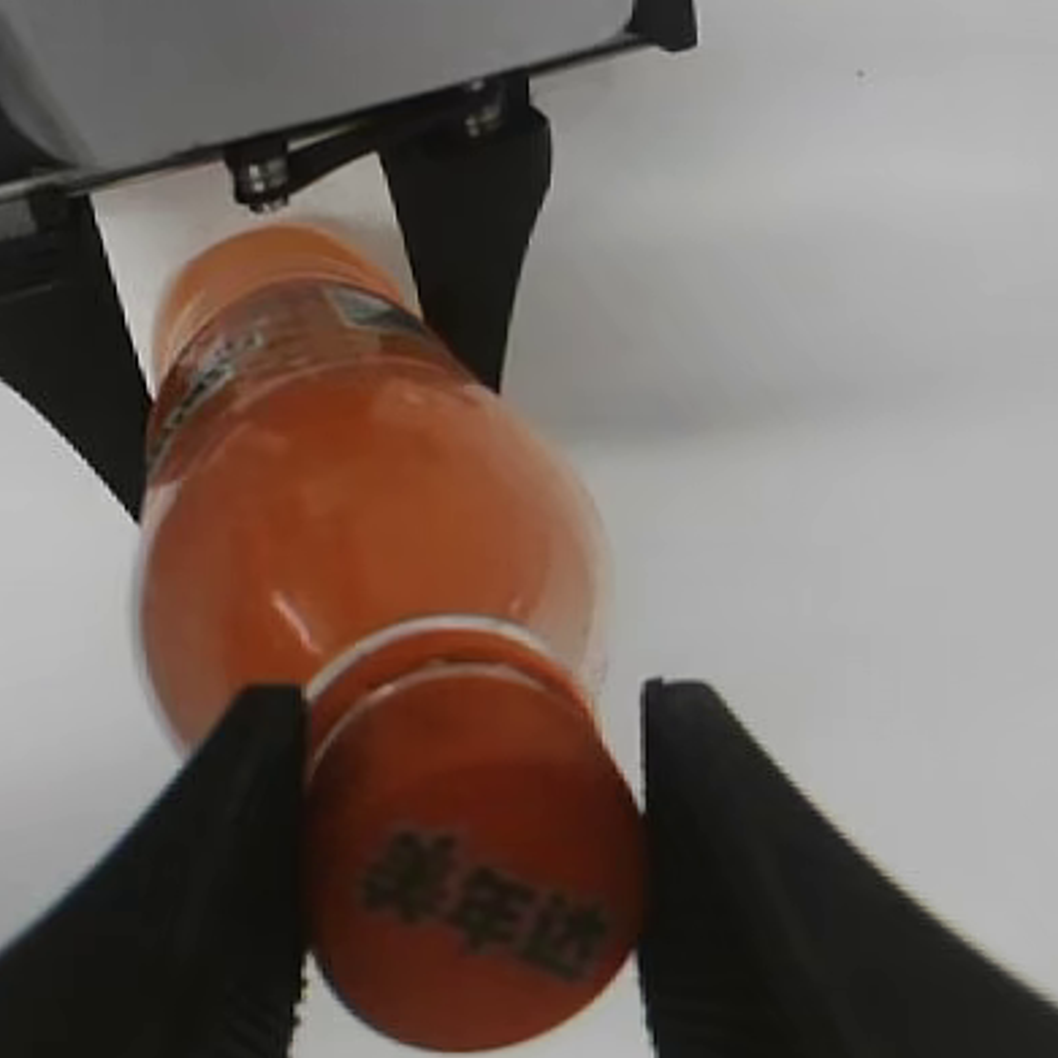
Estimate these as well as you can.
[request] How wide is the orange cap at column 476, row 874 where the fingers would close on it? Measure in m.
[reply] 0.026m
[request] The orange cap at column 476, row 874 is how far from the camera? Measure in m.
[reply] 0.101m
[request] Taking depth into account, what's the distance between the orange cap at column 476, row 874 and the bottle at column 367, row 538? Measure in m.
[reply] 0.042m
